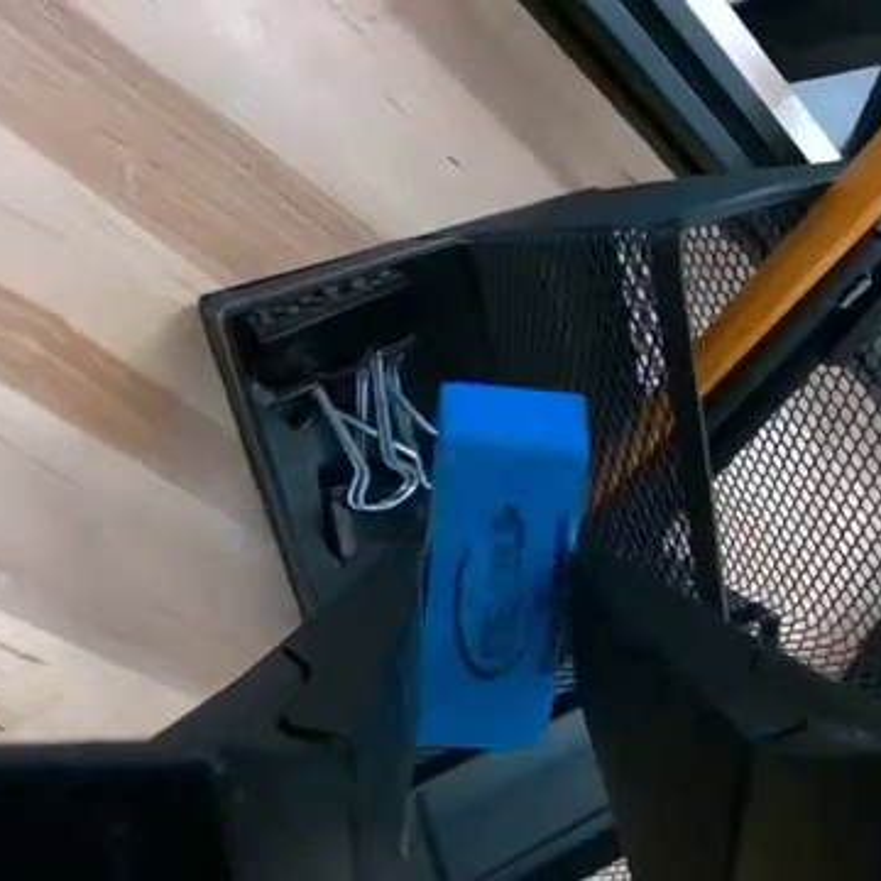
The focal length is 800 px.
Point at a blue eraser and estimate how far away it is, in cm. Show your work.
Location: (507, 500)
Edges: (485, 748), (518, 387)
Apparent size = √((518 − 485)² + (748 − 387)²) = 363 px
Actual size ≈ 5.1 cm
Distance = focal length × actual size / apparent size = 800 × 5.1 / 363 = 11.2 cm
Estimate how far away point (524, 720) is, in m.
0.11
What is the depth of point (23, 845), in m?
0.04
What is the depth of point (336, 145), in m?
0.18
